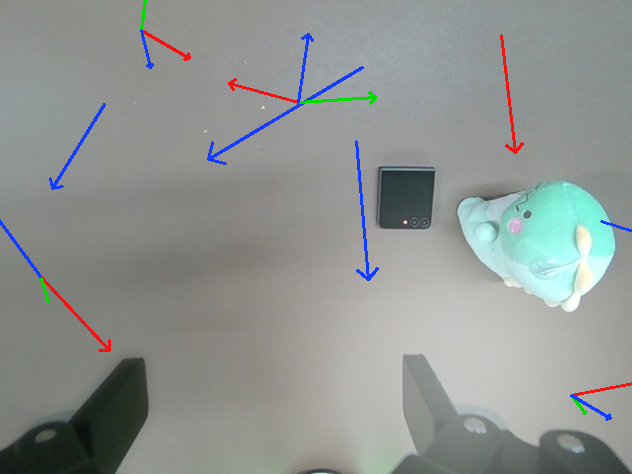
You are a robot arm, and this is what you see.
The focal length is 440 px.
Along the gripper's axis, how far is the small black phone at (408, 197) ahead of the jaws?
About 41.7 cm.
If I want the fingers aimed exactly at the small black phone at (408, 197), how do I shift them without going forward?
Translate 15.3 cm right and 2.4 cm up.
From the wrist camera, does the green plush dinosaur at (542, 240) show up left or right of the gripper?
I'd say right.
